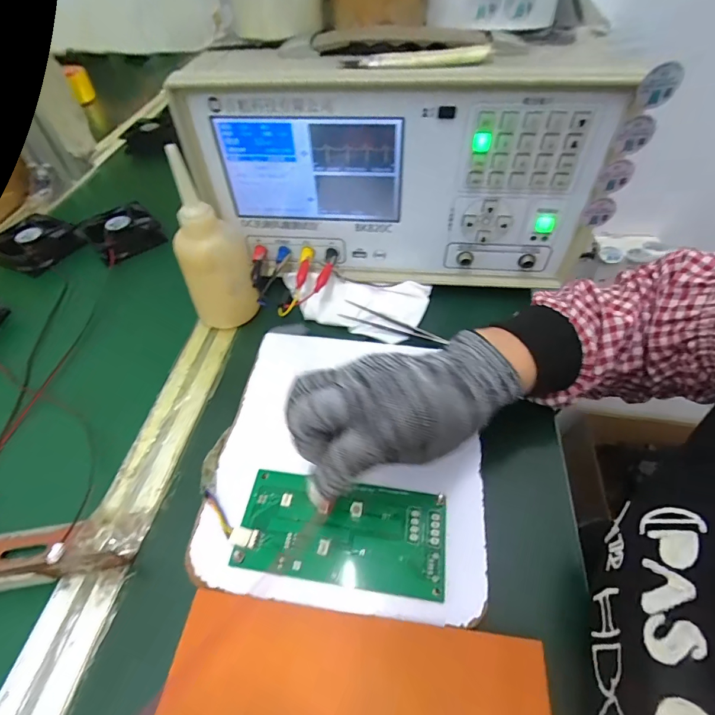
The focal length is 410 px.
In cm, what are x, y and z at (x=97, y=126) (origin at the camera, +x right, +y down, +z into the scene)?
(-56.5, -50.2, 88.9)

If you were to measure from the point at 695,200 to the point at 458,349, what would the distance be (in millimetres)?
452

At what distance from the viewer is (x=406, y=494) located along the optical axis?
11.21 inches

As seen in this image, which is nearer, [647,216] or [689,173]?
[689,173]

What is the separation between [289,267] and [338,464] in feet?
0.886

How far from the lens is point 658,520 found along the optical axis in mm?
213

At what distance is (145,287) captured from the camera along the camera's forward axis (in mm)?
515

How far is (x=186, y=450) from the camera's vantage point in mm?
330

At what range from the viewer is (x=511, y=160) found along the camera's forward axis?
32.6 cm

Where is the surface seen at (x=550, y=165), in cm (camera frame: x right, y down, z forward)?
(15.2, -15.2, 32.2)

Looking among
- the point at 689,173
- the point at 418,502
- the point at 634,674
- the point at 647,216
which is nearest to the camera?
the point at 634,674

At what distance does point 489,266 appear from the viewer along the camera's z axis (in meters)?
0.407

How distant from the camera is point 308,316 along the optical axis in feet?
1.347

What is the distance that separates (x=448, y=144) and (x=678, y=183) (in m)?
0.343

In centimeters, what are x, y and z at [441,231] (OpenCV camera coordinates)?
(8.8, -13.1, 42.5)

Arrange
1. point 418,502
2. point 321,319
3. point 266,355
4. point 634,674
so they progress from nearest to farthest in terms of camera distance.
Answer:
point 634,674 < point 418,502 < point 266,355 < point 321,319

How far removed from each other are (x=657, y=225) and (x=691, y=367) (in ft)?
1.171

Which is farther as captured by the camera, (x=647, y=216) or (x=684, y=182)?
(x=647, y=216)

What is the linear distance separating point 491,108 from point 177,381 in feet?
1.125

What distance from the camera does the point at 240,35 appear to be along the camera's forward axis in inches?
14.09

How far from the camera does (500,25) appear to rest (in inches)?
12.76

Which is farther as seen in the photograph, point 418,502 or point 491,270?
point 491,270

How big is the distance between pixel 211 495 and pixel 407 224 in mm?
315
